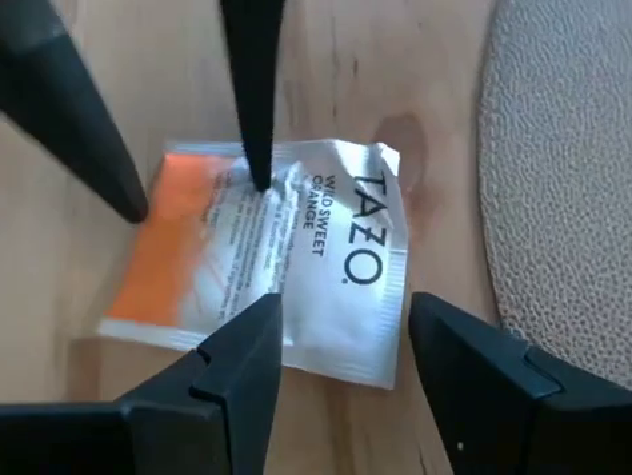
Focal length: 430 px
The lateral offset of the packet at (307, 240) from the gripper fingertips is 1 centimetre left.
